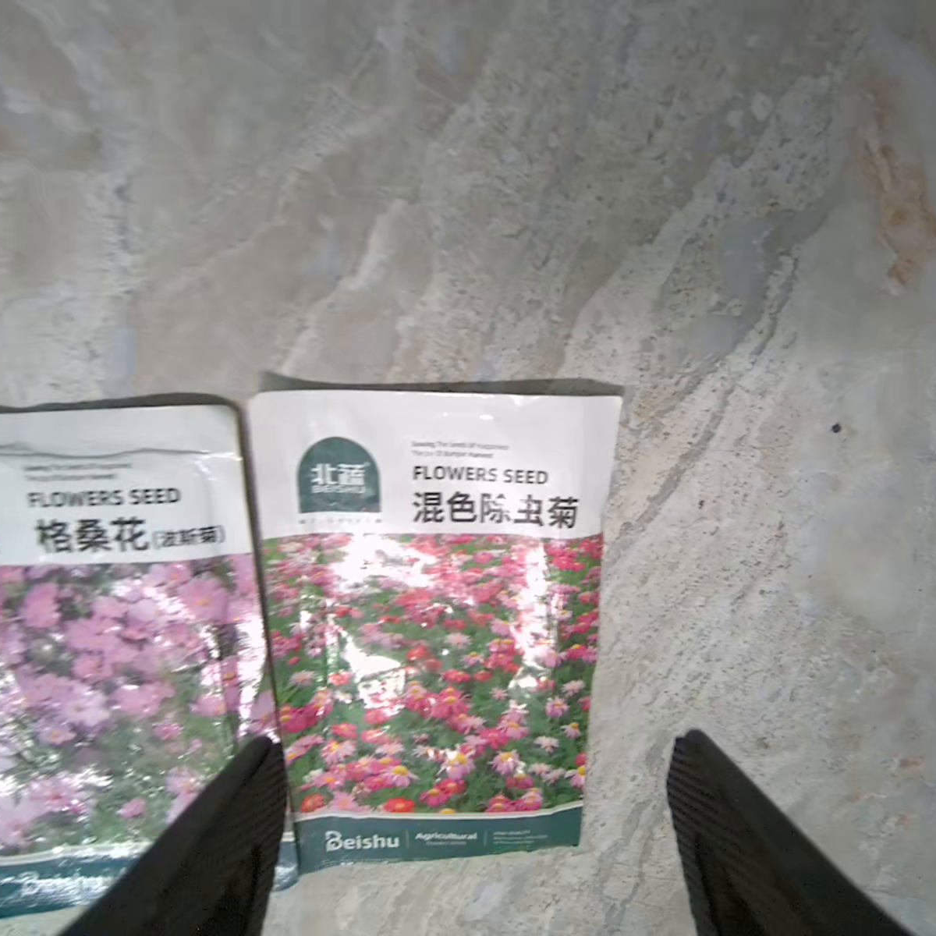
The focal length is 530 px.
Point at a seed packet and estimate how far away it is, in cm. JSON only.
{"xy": [433, 501], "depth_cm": 17.1}
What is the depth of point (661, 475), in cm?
17.6
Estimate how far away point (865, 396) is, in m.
0.175
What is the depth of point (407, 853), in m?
0.212
